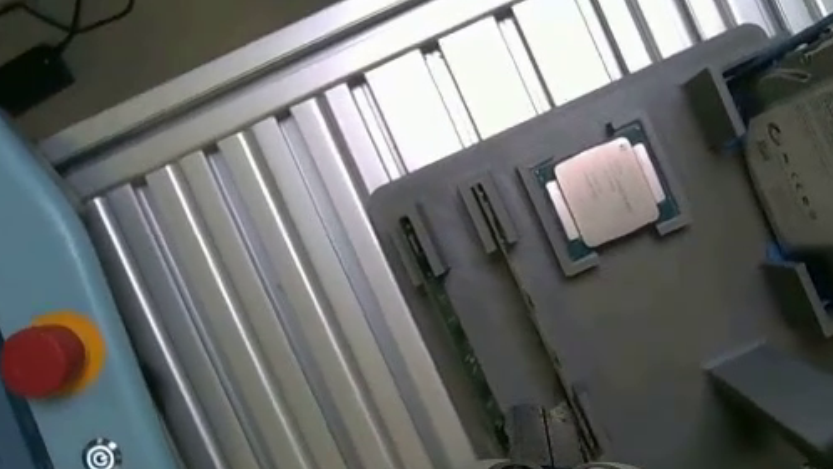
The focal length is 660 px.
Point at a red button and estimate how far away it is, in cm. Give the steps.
Pixel: (42, 359)
Edge pixels: (43, 325), (43, 397)
Size in the image = 397 - 325 = 72 px
Actual size ≈ 3.0 cm
Depth = focal length · actual size / size in the image = 660 · 3.0 / 72 = 27.5 cm
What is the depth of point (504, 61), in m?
0.324
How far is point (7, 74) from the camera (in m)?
1.196
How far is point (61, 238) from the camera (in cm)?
28.8
